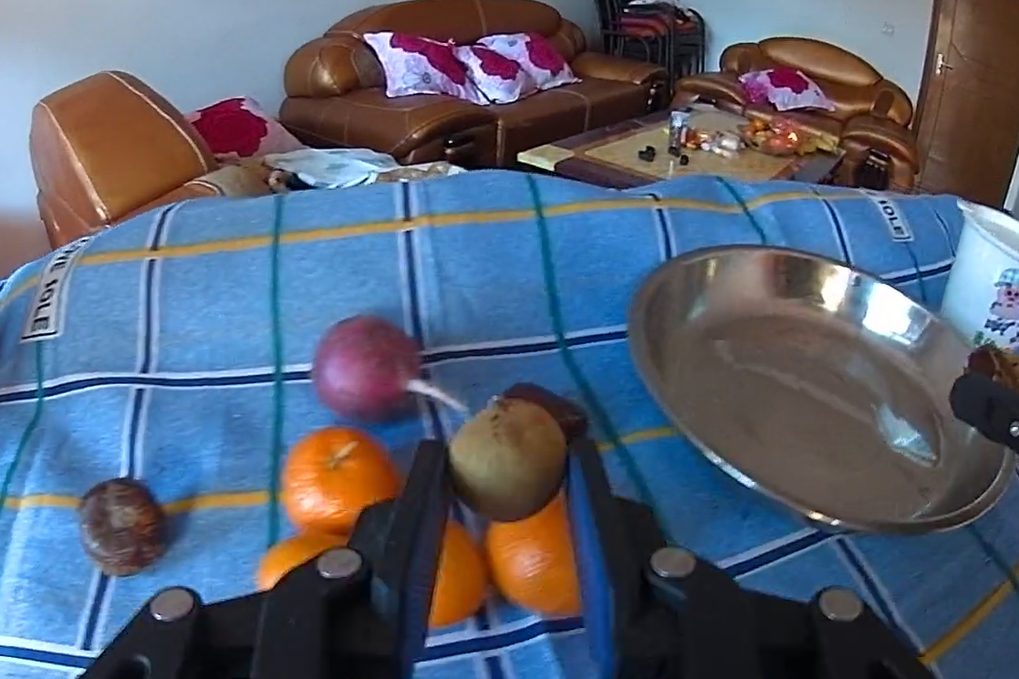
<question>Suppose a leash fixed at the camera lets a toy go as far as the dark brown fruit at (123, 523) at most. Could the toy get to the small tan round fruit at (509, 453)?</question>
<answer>yes</answer>
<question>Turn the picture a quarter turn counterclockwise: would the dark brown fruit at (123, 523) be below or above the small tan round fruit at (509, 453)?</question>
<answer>below</answer>
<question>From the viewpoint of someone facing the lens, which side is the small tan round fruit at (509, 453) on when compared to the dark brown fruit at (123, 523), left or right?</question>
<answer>left</answer>
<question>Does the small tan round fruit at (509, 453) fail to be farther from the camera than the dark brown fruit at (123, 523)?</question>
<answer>yes</answer>
